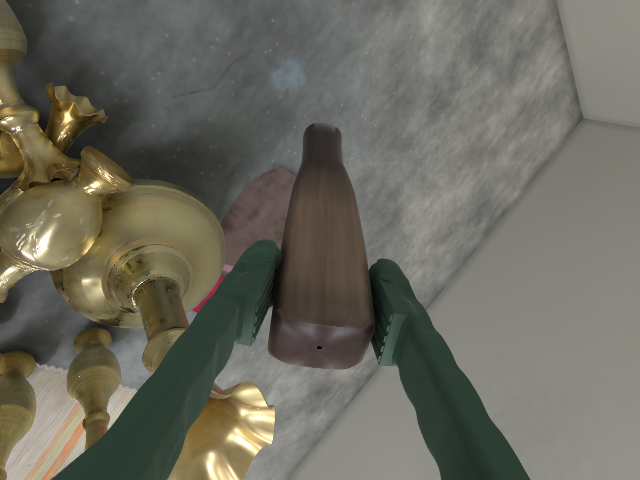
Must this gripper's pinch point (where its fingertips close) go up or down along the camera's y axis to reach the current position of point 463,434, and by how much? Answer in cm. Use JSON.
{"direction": "down", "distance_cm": 2.9}

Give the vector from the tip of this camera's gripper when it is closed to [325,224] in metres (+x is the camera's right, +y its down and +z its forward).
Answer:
(0.002, -0.028, 0.011)

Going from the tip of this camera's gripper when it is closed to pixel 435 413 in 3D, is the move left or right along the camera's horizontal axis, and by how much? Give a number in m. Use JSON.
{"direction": "right", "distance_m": 0.032}

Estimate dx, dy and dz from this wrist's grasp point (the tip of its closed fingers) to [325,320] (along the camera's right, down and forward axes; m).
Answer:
(0.001, 0.010, -0.035)

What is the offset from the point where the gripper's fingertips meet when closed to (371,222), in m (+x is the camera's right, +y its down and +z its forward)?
(0.127, -0.063, 0.752)

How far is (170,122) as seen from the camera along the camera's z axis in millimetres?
609

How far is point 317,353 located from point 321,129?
190 millimetres

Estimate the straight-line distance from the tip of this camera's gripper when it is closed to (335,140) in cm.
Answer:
14.1

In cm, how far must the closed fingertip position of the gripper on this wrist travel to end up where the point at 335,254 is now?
1.6

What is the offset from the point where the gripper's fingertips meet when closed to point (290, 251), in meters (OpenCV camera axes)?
(-0.014, -0.015, -0.009)

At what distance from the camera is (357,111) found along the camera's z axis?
774 mm

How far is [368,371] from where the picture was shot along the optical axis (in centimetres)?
120.0

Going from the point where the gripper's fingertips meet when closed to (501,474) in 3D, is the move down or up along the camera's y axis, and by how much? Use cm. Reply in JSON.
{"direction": "down", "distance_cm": 3.2}

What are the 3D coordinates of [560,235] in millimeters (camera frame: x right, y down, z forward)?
(685, -13, 1069)

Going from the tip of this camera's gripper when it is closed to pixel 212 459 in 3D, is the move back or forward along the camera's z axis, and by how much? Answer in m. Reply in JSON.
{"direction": "forward", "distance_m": 0.170}

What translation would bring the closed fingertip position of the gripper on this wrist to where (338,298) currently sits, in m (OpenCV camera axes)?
(0.007, 0.003, -0.027)

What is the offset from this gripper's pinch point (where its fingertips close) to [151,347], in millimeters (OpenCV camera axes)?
(-171, 89, 204)

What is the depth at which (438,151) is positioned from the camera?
3.077 ft

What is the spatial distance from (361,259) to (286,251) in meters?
0.034
